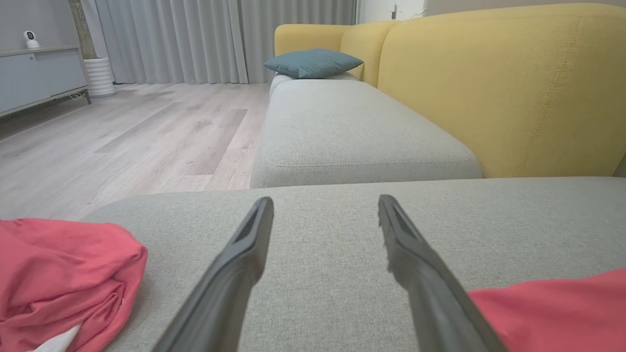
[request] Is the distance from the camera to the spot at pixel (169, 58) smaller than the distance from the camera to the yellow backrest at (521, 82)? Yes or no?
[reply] no
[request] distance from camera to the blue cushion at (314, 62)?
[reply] About 160 centimetres.
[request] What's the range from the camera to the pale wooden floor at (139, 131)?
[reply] Around 181 centimetres.
